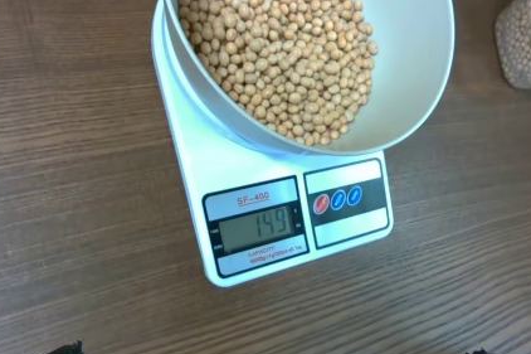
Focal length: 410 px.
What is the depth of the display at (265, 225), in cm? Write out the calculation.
Physical size ≈ 4.9 cm
Endpoints: (221, 238), (290, 219)
Size in the image = √((290 − 221)² + (238 − 219)²) = 72 px
Depth = focal length × physical size ÷ size in the image = 410 × 4.9 ÷ 72 = 27.9 cm
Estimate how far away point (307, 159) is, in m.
0.283
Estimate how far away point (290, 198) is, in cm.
28.0
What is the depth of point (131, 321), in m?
0.254
